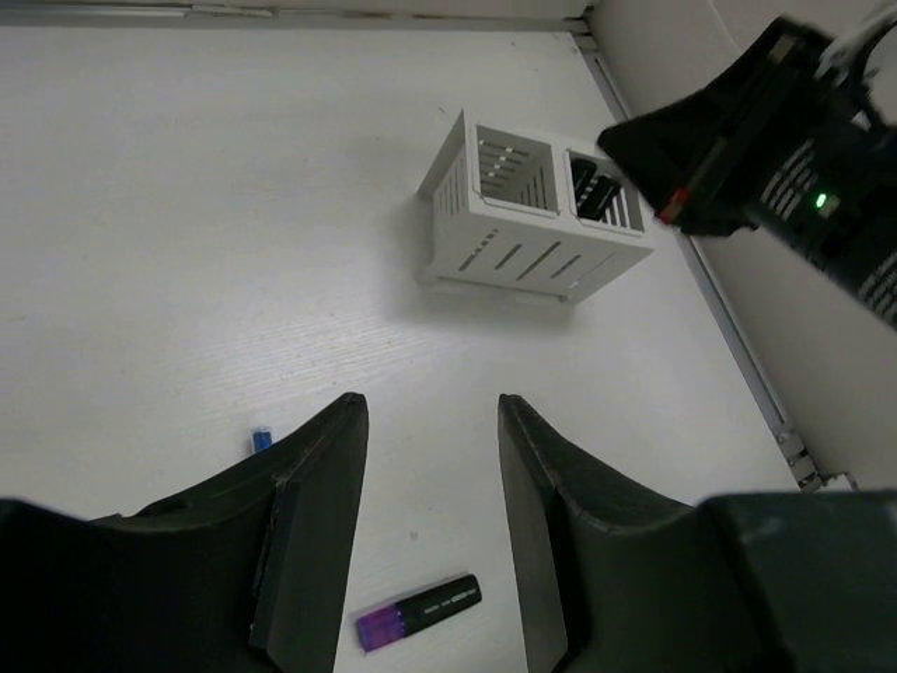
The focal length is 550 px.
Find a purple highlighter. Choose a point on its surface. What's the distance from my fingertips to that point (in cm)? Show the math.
Where the fingertips would meet: at (430, 404), depth ≈ 14.9 cm
Purple highlighter: at (400, 620), depth ≈ 42.3 cm
Forward = object depth − fingertip depth = 42.3 − 14.9 = 27.4 cm
Right of the fingertips ≈ -3.5 cm
Down from the fingertips ≈ 19.8 cm
Straight-line distance = √(forward² + right² + down²) = √(27.4² + (-3.5)² + 19.8²) = 34.0 cm
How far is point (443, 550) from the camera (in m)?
0.468
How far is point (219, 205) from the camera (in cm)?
49.3
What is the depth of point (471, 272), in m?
0.532
